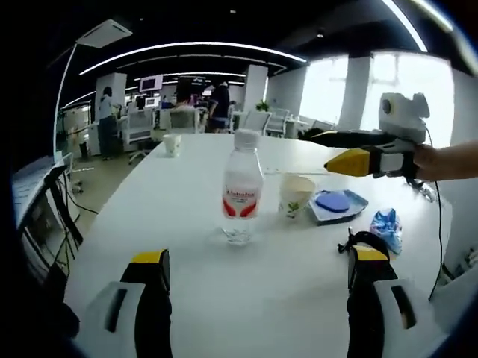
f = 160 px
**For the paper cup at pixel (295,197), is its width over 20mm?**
Yes

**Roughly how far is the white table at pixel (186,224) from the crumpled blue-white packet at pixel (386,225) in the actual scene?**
Around 470mm

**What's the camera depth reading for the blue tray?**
Around 366mm

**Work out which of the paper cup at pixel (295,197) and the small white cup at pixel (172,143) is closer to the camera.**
The paper cup

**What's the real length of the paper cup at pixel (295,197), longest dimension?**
Around 88mm

